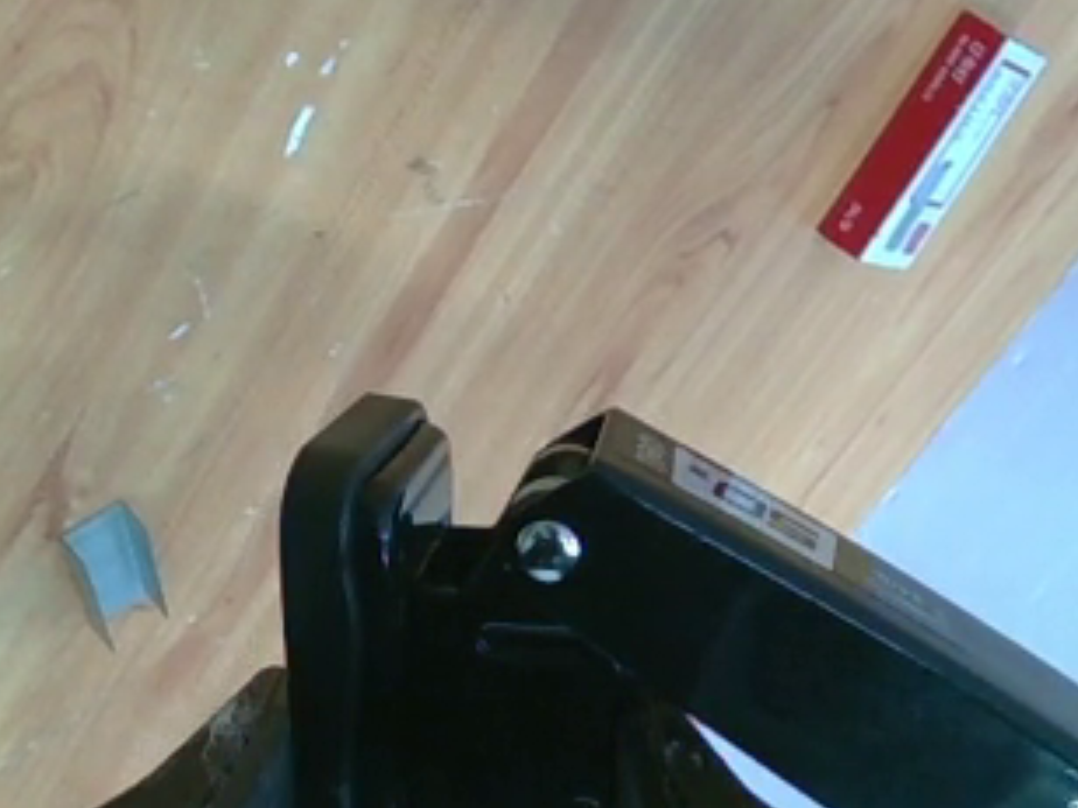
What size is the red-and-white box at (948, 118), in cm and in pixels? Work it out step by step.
Actual size ≈ 6.6 cm
Endpoints: (856, 257), (1004, 36)
Apparent size = √((1004 - 856)² + (257 - 36)²) = 266 px
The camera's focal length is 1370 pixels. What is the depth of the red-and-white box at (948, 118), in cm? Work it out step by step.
Distance = focal length × actual size / apparent size = 1370 × 6.6 / 266 = 34.0 cm
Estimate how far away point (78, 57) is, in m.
0.173
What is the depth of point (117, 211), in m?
0.195
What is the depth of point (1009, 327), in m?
0.603
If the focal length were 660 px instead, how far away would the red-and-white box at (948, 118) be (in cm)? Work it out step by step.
Distance = focal length × actual size / apparent size = 660 × 6.6 / 266 = 16.4 cm
